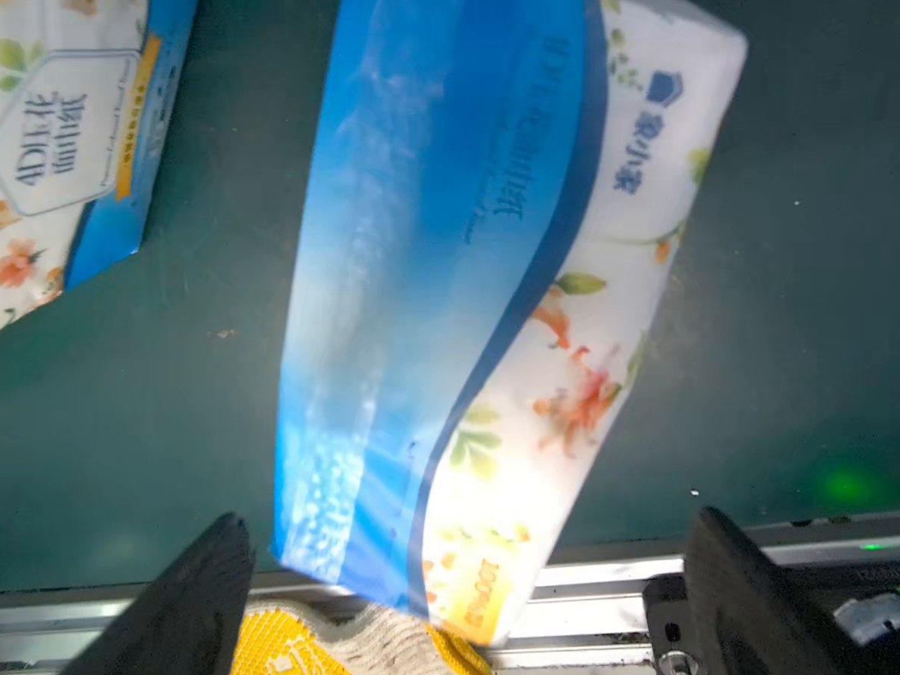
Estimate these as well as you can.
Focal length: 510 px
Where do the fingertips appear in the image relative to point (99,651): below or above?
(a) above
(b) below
a
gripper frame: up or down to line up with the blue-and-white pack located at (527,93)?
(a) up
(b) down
a
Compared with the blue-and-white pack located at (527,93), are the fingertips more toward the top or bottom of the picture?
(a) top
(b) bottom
b
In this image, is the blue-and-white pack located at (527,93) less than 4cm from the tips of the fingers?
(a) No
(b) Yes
a
